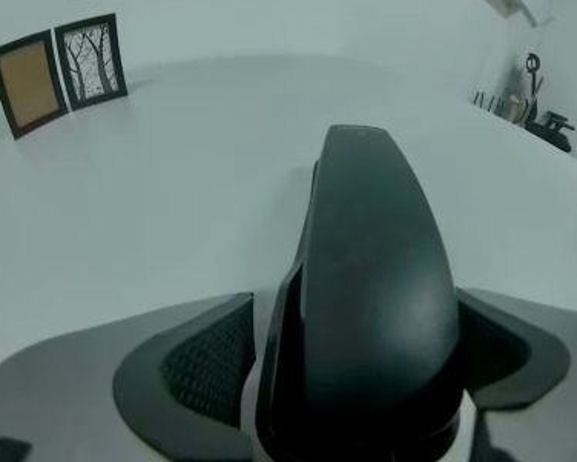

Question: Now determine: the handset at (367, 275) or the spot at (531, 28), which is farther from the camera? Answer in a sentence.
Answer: The spot at (531, 28) is the farther one.

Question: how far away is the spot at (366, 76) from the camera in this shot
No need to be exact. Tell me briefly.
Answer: 0.47 m or so.

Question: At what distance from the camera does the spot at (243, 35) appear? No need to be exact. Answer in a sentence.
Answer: Its depth is about 0.55 m.

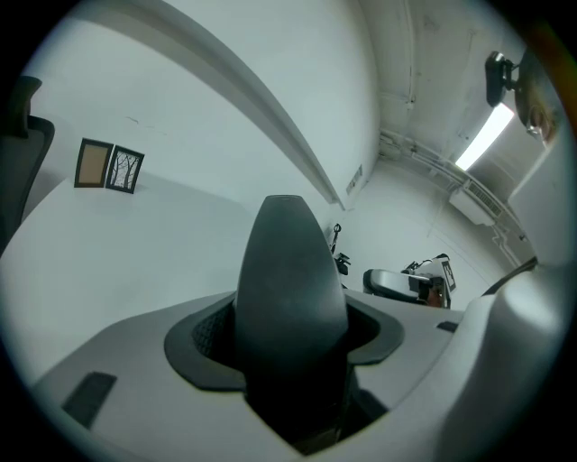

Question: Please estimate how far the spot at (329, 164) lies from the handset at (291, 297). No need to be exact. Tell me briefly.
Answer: Roughly 1.49 m.

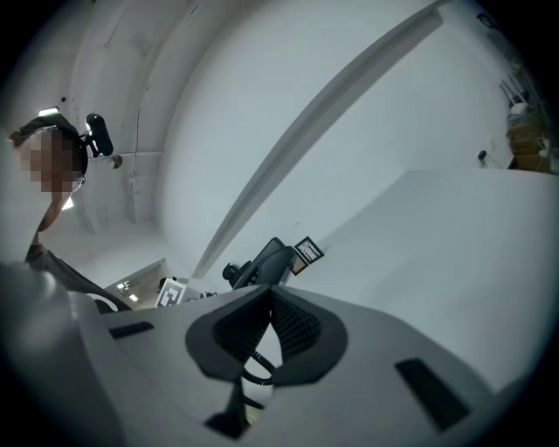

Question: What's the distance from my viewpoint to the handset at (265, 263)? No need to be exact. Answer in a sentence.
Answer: That's 0.20 m.

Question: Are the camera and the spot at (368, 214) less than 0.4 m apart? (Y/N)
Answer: N.

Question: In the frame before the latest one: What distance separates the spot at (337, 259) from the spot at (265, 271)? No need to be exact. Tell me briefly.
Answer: 2.77 m or so.

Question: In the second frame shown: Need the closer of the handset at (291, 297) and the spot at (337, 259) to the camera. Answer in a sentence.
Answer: The handset at (291, 297) is closer.

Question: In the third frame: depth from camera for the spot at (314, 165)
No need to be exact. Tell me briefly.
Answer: Roughly 0.84 m.

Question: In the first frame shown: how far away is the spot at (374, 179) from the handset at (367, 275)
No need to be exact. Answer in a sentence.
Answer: The distance is about 0.05 m.

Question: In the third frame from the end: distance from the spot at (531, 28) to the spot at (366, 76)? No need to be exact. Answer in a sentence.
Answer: They're about 2.43 m apart.

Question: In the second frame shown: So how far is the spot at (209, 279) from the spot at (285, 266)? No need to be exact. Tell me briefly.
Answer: roughly 0.29 m

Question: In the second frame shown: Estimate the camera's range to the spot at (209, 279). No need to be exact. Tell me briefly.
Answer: Estimated at 0.29 m.

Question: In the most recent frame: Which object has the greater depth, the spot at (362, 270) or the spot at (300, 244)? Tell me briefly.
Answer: Probably the spot at (300, 244).

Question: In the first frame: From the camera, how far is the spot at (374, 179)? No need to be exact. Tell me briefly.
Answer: 0.11 m or so.

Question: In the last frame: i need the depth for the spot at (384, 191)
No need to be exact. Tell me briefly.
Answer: Estimated at 0.69 m.

